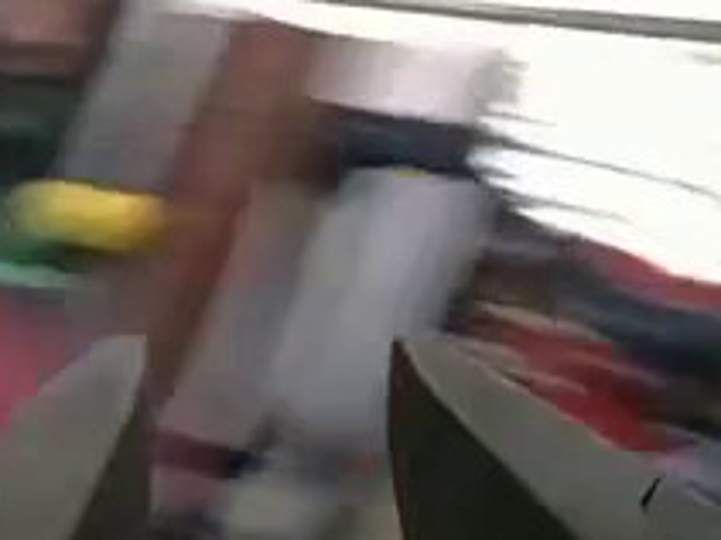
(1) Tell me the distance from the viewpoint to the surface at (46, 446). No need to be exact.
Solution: 8 cm
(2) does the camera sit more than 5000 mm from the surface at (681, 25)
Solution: no
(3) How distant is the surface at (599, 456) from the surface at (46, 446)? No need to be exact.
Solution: 4 cm
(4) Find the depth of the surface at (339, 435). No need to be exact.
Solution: 297 cm
